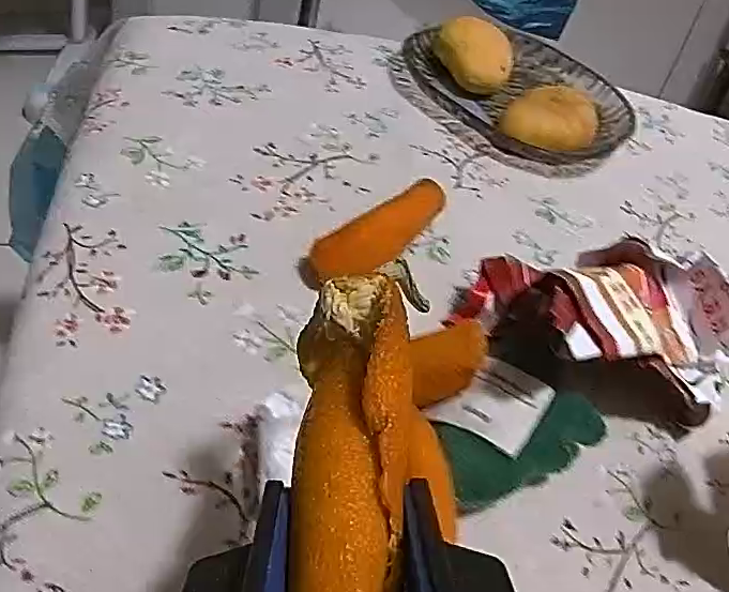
### quick q: the surface at column 20, row 492 farther from cam than the surface at column 116, row 294?
No.

### Checking: how far is the surface at column 226, row 253 from my camera right now (m)? Number only.
0.249

### From the camera, how far is the surface at column 45, row 582 (m)? Number only.
0.147

### Compute the norm of the vector from the surface at column 325, row 21 to the surface at column 45, row 582. (Unit: m) Number only.
1.179

### How far away from the viewer does the surface at column 325, row 21 sit (m)? Number only.
1.167

